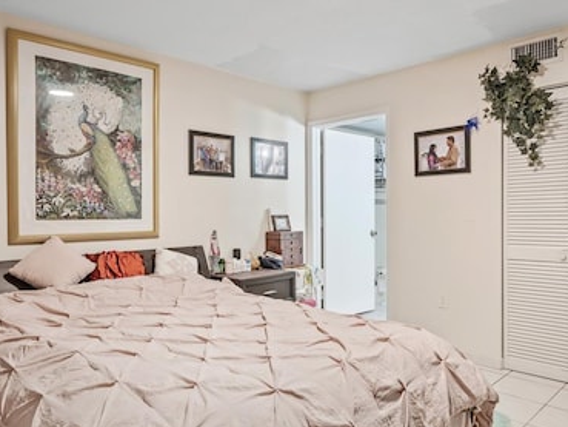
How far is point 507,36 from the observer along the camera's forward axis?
366 centimetres

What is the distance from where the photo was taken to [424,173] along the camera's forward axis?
14.1ft

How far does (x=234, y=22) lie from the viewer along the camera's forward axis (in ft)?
11.0

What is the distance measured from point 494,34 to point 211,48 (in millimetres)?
2156

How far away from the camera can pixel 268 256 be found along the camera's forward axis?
448 cm

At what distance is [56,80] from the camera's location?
3.37 m

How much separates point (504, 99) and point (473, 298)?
160 cm

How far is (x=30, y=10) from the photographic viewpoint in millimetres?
3108

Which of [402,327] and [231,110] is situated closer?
[402,327]

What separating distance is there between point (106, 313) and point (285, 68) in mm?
2766

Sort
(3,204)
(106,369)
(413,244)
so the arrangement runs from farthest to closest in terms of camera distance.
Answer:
(413,244) > (3,204) > (106,369)

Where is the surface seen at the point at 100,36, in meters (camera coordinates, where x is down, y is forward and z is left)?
(-1.31, 3.57, 1.36)

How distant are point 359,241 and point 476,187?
1.95 m

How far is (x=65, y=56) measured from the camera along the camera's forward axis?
3.41 metres

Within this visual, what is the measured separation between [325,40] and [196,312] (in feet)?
7.53

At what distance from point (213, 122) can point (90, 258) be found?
165cm

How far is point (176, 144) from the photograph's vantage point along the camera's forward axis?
13.4 ft

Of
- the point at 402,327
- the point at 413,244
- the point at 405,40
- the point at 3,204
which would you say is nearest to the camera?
the point at 402,327

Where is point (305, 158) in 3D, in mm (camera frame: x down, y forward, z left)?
(-598, 5219, -232)

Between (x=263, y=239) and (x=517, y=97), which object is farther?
(x=263, y=239)

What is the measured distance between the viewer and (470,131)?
3.99 meters

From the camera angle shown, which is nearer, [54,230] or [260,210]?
[54,230]

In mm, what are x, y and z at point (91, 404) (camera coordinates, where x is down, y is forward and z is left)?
(580, 1453, 584)
